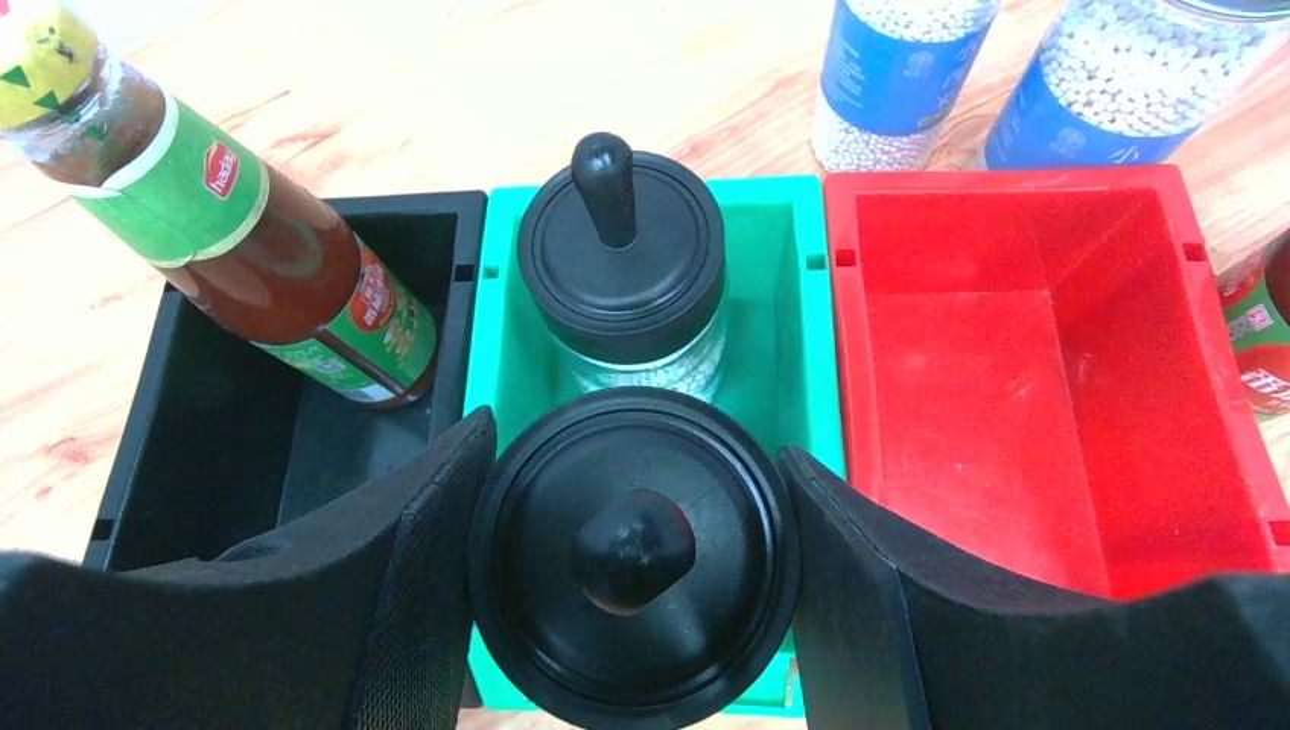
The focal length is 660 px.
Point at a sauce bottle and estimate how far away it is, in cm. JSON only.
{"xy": [253, 247], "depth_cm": 18.7}
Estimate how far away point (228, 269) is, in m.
0.19
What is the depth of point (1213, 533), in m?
0.20
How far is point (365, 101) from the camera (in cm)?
36.4
